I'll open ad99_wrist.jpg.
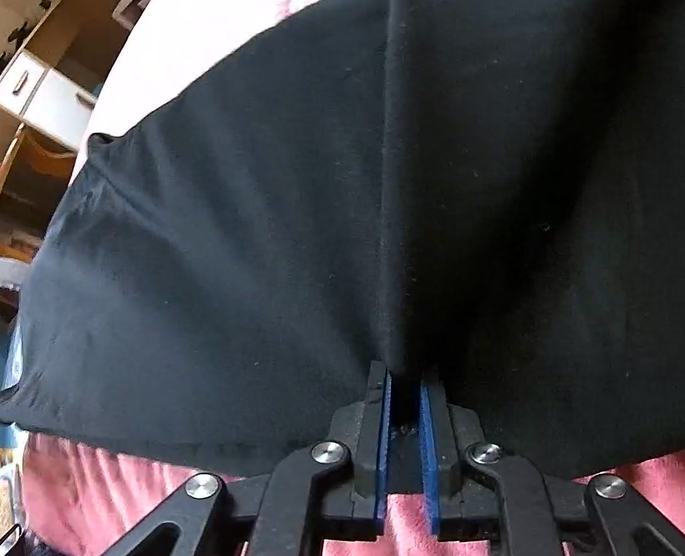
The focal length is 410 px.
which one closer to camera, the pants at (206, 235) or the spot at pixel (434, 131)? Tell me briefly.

Looks like the spot at pixel (434, 131).

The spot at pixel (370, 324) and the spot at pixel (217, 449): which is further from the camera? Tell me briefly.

The spot at pixel (217, 449) lies farther out.

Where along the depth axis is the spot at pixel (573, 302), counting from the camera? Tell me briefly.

11.3 centimetres from the camera.

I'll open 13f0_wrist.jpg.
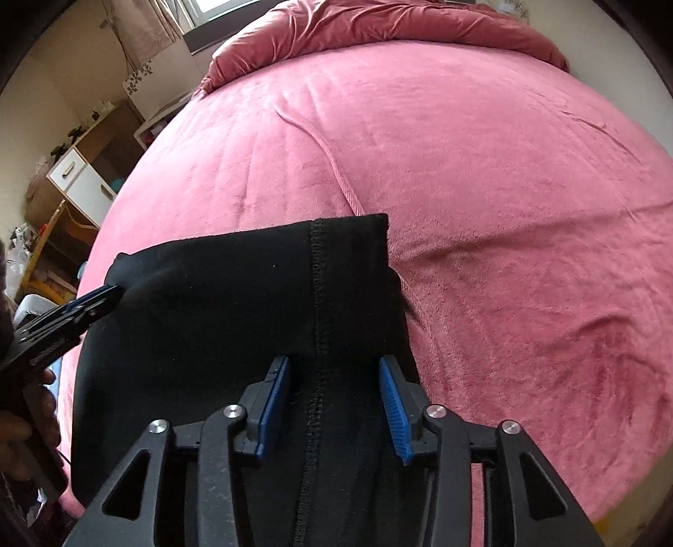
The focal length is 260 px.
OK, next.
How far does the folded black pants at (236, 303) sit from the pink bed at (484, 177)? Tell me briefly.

Approximately 23.0 centimetres.

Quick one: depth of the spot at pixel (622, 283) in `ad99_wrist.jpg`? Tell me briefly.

That's 10.4 centimetres.

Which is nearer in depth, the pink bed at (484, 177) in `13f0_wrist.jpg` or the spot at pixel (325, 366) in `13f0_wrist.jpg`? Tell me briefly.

Looks like the spot at pixel (325, 366) in `13f0_wrist.jpg`.

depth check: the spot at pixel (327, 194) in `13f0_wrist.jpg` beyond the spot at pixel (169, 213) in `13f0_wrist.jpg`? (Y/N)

N

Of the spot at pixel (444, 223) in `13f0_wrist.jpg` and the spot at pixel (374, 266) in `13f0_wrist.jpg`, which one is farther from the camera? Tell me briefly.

The spot at pixel (444, 223) in `13f0_wrist.jpg`, by depth.

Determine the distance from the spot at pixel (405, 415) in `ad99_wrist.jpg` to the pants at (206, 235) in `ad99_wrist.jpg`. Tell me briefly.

Estimated: 14.3 centimetres.

